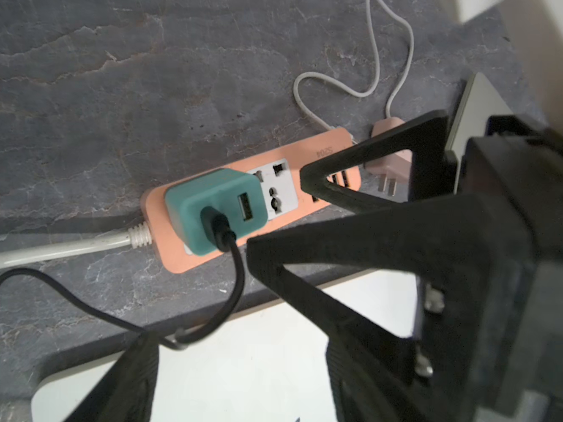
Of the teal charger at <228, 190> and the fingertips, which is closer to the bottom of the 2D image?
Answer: The fingertips are closer to the bottom edge than the teal charger at <228, 190>.
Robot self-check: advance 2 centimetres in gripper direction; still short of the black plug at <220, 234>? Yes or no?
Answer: Yes
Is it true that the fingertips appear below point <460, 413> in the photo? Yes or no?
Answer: No.
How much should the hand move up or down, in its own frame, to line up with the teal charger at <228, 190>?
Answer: The gripper should go 2.1 centimetres up.
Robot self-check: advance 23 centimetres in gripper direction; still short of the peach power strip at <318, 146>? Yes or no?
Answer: No
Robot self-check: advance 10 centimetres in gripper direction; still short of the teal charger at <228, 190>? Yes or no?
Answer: No
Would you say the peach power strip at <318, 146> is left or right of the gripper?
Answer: Looks like right.
